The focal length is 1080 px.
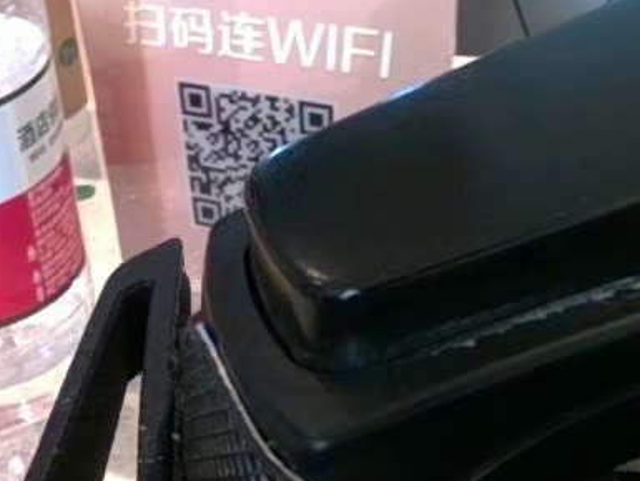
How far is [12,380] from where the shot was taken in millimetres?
280

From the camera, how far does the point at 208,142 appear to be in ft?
0.965

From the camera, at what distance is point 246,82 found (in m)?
0.280

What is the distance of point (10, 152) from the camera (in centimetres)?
25.1

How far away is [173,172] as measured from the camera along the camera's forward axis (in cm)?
30.5

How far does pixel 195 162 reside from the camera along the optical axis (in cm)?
29.9
